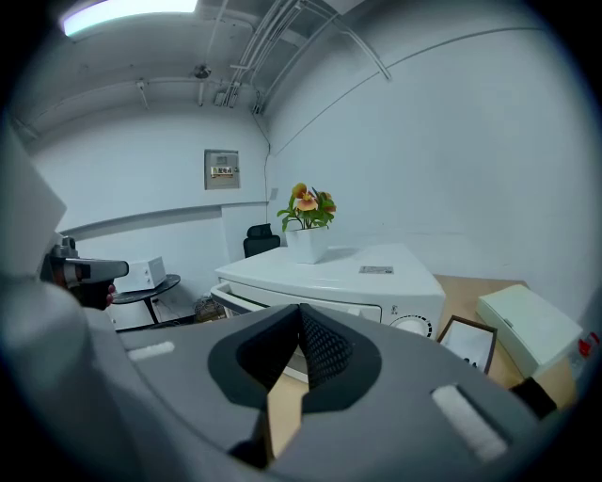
camera depth of the dial: 11.7 centimeters.
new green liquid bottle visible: No.
